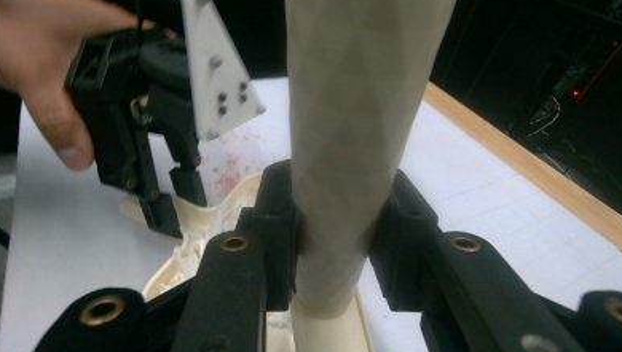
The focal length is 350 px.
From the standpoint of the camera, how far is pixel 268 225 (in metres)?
0.08

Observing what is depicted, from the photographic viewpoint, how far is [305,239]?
0.298 ft

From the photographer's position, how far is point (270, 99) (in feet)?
1.48

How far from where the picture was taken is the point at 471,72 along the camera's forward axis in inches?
57.11

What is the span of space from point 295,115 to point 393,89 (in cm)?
2.0

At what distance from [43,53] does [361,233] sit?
199 millimetres

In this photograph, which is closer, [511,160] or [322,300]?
[322,300]

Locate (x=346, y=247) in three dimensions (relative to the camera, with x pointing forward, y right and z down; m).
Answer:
(0.090, 0.009, 0.019)

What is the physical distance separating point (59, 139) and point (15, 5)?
2.83 inches

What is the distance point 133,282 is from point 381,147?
0.23 m

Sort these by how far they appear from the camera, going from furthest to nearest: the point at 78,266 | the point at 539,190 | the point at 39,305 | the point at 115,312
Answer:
the point at 539,190 → the point at 78,266 → the point at 39,305 → the point at 115,312

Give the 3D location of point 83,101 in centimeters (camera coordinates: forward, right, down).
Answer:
(18.3, -12.2, -4.0)

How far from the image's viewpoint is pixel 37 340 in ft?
0.65

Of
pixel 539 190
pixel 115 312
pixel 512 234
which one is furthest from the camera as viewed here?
pixel 539 190

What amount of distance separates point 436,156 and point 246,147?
22.2 cm

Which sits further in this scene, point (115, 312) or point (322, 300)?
point (322, 300)

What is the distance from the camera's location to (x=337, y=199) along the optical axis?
0.08 m

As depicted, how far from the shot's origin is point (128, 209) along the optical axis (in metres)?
0.26

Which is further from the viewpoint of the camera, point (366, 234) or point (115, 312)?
point (366, 234)

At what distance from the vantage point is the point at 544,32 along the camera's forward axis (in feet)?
4.32

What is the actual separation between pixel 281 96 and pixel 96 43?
0.29 m

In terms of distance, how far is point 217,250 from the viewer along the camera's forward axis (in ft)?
0.23

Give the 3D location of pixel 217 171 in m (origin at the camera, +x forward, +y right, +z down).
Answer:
(0.331, -0.090, -0.005)
